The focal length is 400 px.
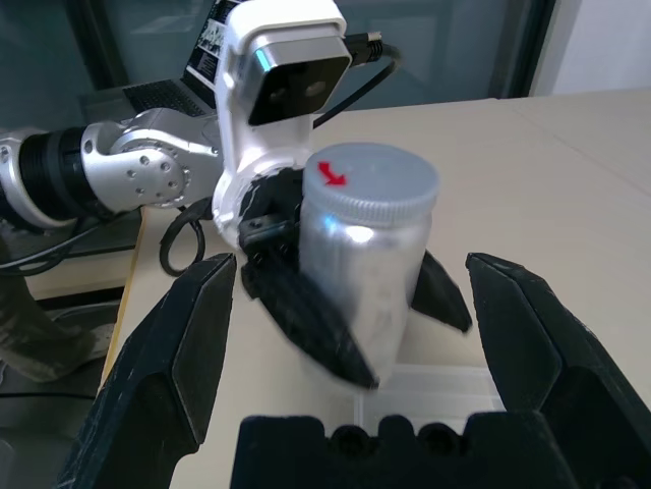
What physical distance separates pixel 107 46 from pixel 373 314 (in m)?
1.293

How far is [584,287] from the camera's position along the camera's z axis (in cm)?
35.8

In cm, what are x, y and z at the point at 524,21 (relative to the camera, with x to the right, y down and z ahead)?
(75.2, -80.1, 142.9)

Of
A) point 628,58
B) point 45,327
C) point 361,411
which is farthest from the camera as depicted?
point 628,58

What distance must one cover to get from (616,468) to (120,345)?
30.9 centimetres

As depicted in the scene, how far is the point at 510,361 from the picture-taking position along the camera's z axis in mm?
97

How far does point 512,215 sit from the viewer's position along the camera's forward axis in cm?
45.5

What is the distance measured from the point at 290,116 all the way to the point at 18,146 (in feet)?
0.577

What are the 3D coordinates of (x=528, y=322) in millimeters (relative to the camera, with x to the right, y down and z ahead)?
(48, 18, 90)

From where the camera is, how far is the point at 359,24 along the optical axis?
3.882 ft

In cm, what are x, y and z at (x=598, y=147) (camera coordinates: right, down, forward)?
(42.7, -14.5, 59.7)

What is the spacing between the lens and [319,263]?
15.6 centimetres

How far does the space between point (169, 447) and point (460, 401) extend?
0.239 m

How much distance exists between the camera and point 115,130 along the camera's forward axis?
0.837 ft

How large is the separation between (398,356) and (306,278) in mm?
168

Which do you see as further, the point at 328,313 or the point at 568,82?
the point at 568,82

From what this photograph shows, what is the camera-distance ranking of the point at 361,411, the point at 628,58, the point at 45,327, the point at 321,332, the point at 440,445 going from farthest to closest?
the point at 628,58
the point at 45,327
the point at 361,411
the point at 321,332
the point at 440,445

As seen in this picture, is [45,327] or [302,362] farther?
[45,327]

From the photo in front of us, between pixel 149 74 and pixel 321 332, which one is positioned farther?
pixel 149 74

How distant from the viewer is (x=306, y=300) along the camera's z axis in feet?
0.534

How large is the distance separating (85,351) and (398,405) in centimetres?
118.9

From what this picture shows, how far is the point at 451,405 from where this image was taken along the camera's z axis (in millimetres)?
268

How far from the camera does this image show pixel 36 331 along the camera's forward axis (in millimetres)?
1006
